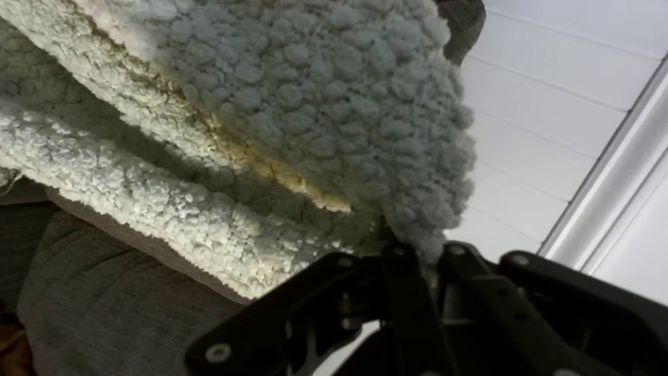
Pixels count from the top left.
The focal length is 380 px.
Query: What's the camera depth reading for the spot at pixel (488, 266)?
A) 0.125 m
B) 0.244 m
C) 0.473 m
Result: A)
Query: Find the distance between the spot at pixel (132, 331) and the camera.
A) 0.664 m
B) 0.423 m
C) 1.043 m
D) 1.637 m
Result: A)
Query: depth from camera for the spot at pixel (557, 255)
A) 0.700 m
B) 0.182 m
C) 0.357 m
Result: A)
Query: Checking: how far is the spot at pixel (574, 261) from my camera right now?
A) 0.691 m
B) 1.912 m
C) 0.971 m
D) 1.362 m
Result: A)
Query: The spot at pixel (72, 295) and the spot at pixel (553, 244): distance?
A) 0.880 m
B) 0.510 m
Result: A)
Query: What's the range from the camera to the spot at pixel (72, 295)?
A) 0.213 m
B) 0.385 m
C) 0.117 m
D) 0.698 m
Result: D)
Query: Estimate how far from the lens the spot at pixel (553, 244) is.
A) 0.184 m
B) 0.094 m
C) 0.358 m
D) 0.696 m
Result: D)
